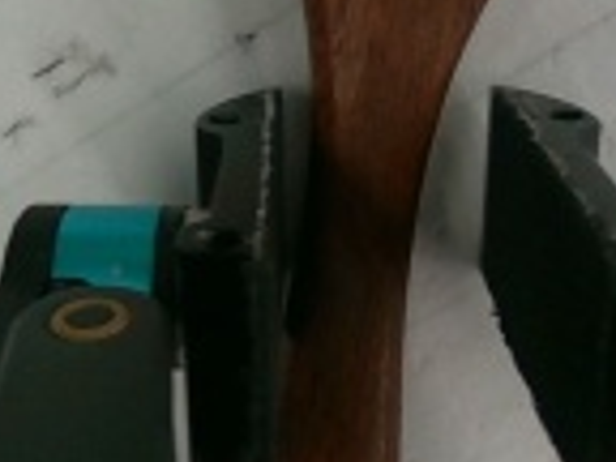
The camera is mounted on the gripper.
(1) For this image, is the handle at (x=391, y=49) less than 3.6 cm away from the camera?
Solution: no
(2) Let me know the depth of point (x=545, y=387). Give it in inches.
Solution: Depth: 3.2 in.
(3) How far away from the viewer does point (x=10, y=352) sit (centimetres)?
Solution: I'd say 6.2 cm.
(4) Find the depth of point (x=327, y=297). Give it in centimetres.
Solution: Looks like 8.8 cm.
